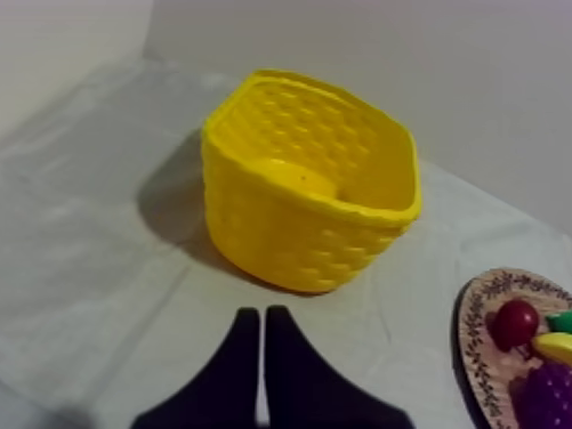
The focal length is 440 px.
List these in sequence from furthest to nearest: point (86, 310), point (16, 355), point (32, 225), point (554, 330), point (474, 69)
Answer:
point (474, 69), point (554, 330), point (32, 225), point (86, 310), point (16, 355)

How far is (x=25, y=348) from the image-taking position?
272mm

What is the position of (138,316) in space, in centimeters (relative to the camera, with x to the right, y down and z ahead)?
(-11.5, 8.0, 32.7)

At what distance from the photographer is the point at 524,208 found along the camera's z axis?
0.669m

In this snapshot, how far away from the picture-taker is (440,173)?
26.28 inches

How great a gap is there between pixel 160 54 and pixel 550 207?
0.733 metres

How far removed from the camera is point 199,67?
2.388 feet

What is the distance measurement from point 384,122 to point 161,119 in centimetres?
29.1

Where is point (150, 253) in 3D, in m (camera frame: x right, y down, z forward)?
(-0.121, 0.035, 0.382)

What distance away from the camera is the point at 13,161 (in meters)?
0.425

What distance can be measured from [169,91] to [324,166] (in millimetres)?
273

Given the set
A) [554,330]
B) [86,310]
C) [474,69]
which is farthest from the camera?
[474,69]

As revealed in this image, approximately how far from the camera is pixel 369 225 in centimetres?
34.1

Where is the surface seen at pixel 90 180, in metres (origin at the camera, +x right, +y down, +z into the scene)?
(-0.206, -0.036, 0.435)

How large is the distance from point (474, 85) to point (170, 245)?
50.7 centimetres

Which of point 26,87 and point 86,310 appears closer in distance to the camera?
point 86,310

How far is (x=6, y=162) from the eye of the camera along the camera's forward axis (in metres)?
0.419

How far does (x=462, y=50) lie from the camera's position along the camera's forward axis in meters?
0.594

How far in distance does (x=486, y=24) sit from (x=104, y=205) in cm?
57.2

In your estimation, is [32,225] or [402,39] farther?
[402,39]

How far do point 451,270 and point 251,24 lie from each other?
481 millimetres

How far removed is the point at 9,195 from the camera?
384mm

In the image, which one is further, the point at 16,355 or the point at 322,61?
the point at 322,61
